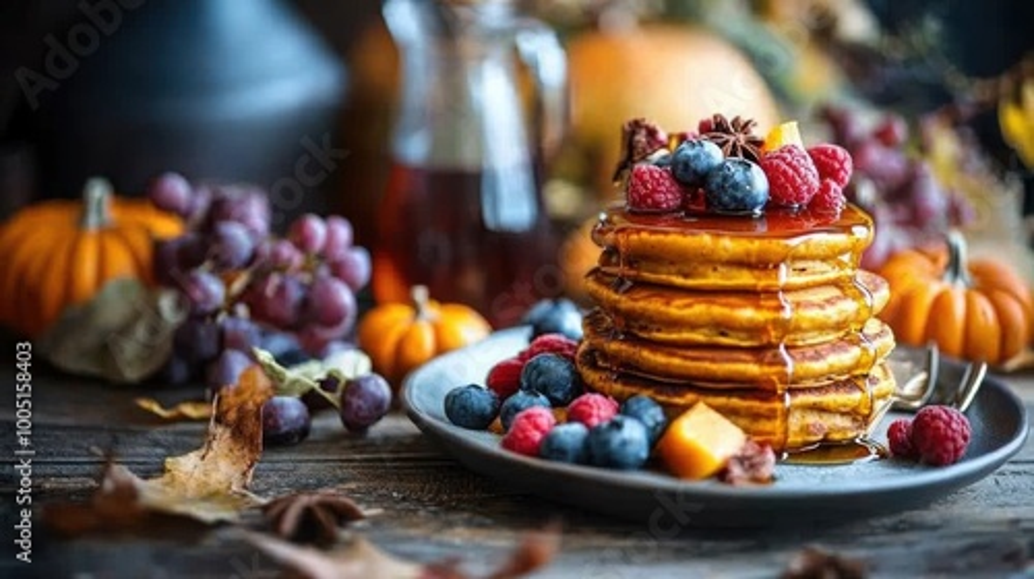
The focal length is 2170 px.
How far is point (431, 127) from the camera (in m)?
0.924
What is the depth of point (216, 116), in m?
0.985
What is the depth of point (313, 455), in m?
0.747
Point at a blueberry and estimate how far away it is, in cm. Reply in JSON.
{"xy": [737, 187], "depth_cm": 67.9}
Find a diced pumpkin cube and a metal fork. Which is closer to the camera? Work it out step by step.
Diced pumpkin cube: pixel (700, 443), depth ≈ 65.1 cm
Metal fork: pixel (931, 391), depth ≈ 77.3 cm
Comparison: 65.1 < 77.3
Closer to the camera: diced pumpkin cube
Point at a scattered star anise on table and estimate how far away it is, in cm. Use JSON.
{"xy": [311, 515], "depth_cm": 66.0}
